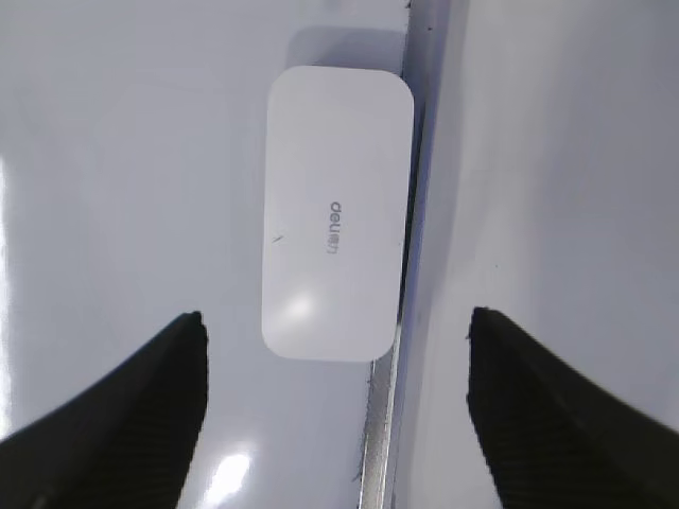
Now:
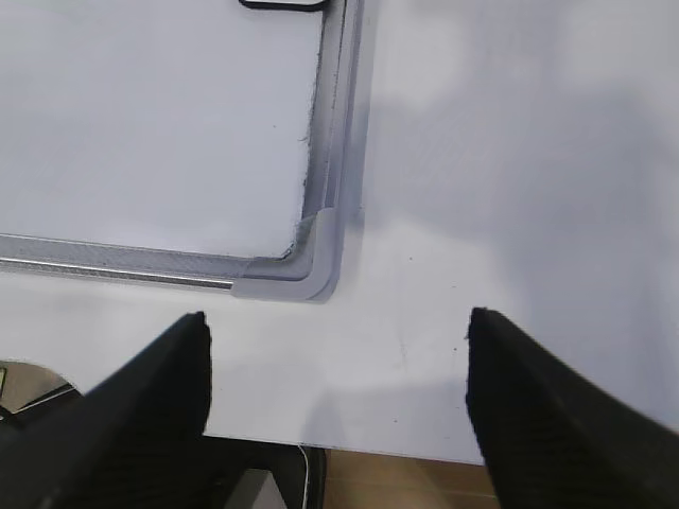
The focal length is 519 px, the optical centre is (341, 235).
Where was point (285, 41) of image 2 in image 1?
[331, 367]
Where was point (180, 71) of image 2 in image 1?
[221, 399]
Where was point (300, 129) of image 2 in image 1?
[351, 460]
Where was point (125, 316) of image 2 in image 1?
out of view
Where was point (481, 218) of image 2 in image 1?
out of view
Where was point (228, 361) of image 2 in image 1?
out of view
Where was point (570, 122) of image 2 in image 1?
hidden
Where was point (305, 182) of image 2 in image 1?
out of view
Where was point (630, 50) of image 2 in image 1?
out of view
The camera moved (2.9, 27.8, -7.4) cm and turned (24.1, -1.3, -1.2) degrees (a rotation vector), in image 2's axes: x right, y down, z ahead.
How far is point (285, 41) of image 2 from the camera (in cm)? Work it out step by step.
In image 1: (331, 367)
Lens distortion: small
With the camera's turn undone = (331, 367) rotated by (-24.1, 1.3, 1.2) degrees = (336, 646)
Shift in y = 646 - 41 = 605 px
Pixels from centre = 646 - 235 = 411 px
Depth = (focal length * move down - pixels from centre * move ahead) / shift = (519 * 27.8 - 411 * (-7.4)) / 605 = (14428.2 - (-3041.4)) / 605 = 17469.6 / 605 = 28.9 cm
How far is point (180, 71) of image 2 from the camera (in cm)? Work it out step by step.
In image 1: (221, 399)
Lens distortion: small
With the camera's turn undone = (221, 399) rotated by (-24.1, 1.3, 1.2) degrees = (196, 691)
Shift in y = 691 - 71 = 620 px
Pixels from centre = 691 - 235 = 456 px
Depth = (focal length * move down - pixels from centre * move ahead) / shift = (519 * 27.8 - 456 * (-7.4)) / 620 = (14428.2 - (-3374.4)) / 620 = 17802.6 / 620 = 28.7 cm
